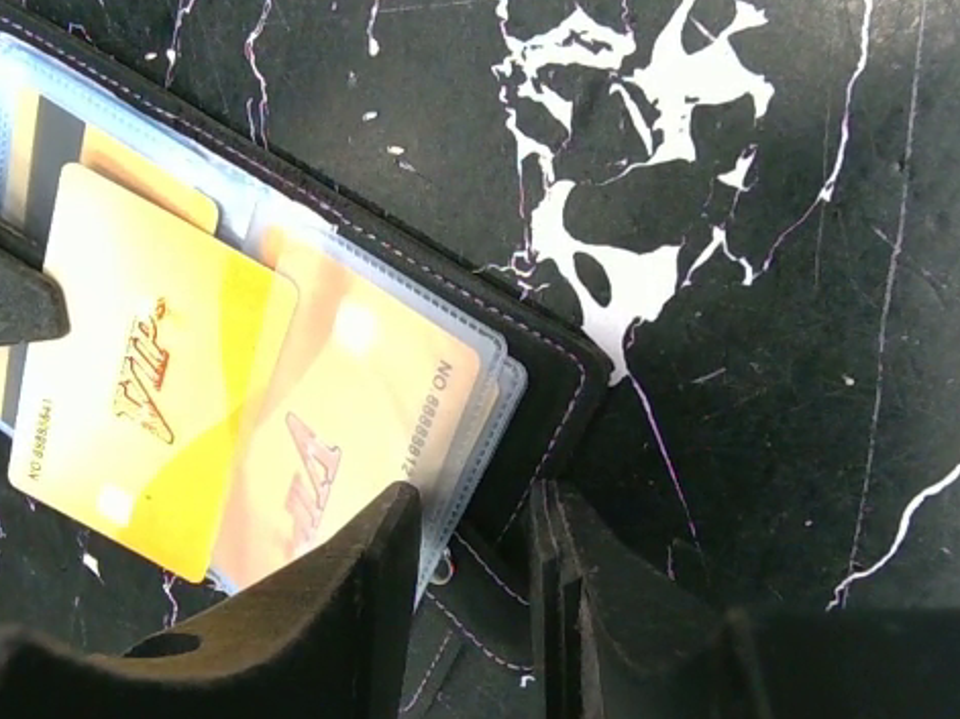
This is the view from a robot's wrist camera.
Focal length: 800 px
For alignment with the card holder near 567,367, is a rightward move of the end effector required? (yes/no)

yes

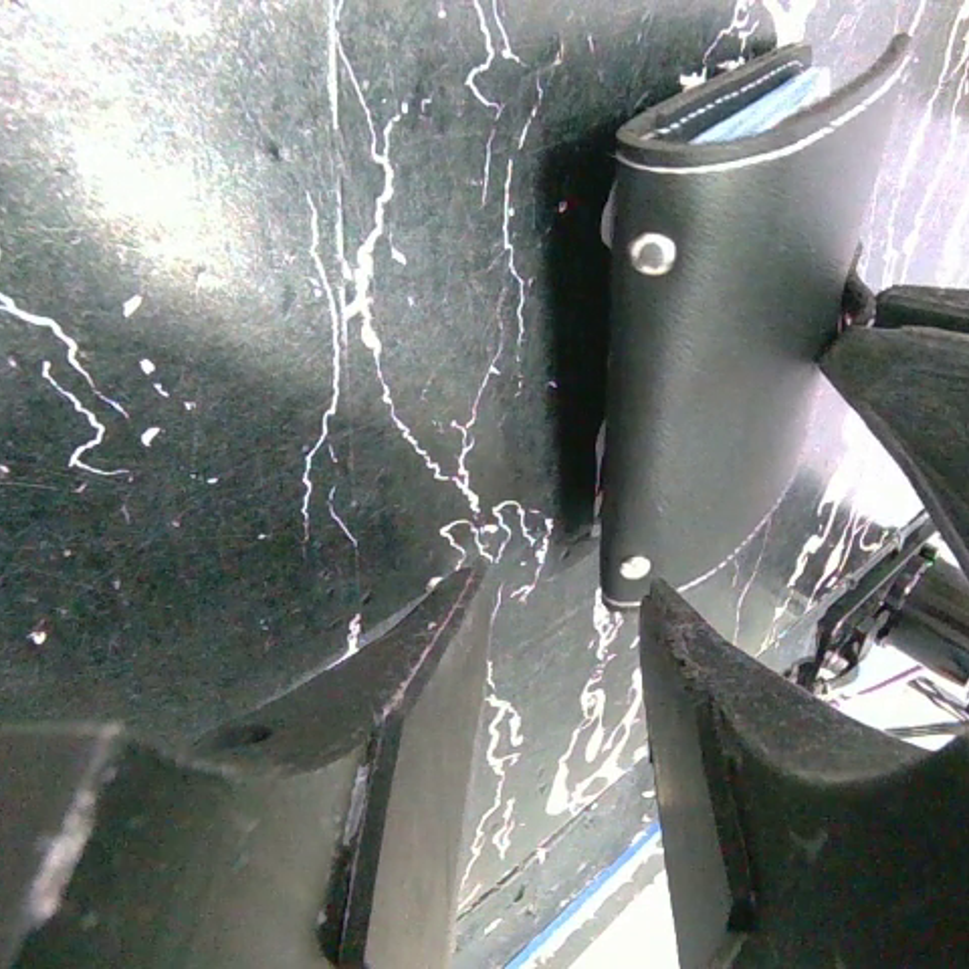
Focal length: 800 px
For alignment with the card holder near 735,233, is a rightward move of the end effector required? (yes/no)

yes

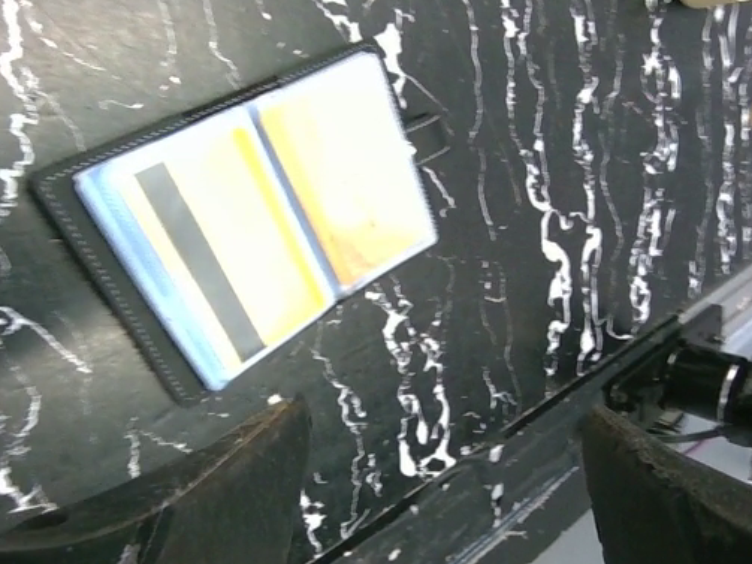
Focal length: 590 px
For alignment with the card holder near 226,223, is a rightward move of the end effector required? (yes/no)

no

